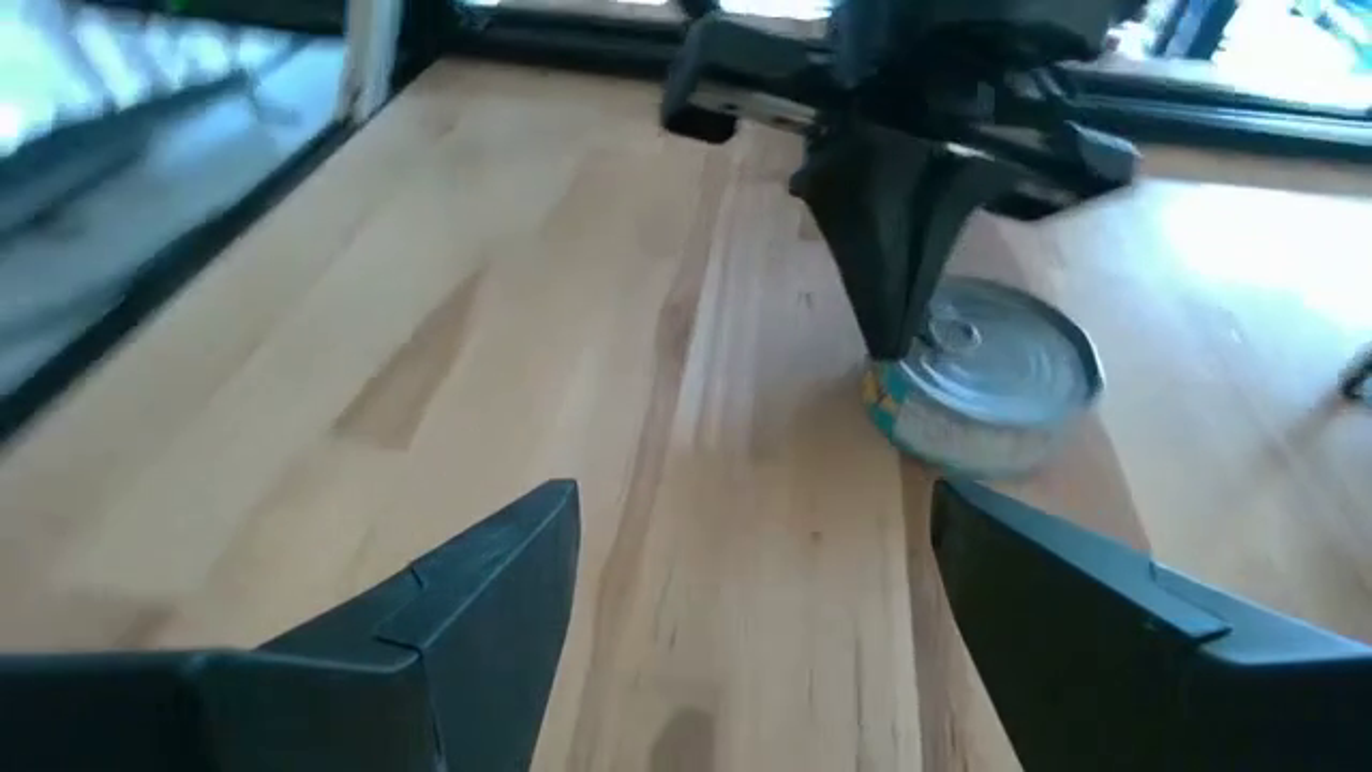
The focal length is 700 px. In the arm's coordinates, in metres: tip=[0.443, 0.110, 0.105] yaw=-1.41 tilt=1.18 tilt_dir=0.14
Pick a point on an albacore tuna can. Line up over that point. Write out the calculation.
Albacore tuna can: at (978, 404)
Spot straight below the gripper: (718, 764)
Gap right in the picture ~ 0.093 m
Gap up in the picture ~ 0.113 m
Picture right, in the arm's axes = (cos(yaw), sin(yaw)) = (cos(-1.41), sin(-1.41)) = (0.160, -0.987)
Picture up, in the arm's axes = (-sin(yaw), cos(yaw)) = (0.987, 0.160)
Move = gap right * picture right + gap up * picture up = 0.093 * (0.160, -0.987) + 0.113 * (0.987, 0.160) = (0.126, -0.074) m
New position = tip + move = (0.443, 0.110) + (0.126, -0.074) = (0.569, 0.036) m
Distance to move = sqrt(0.126**2 + (-0.074)**2) = 0.146 m
Lined up already (within 0.02 m)? 0.146 >= 0.02, so no
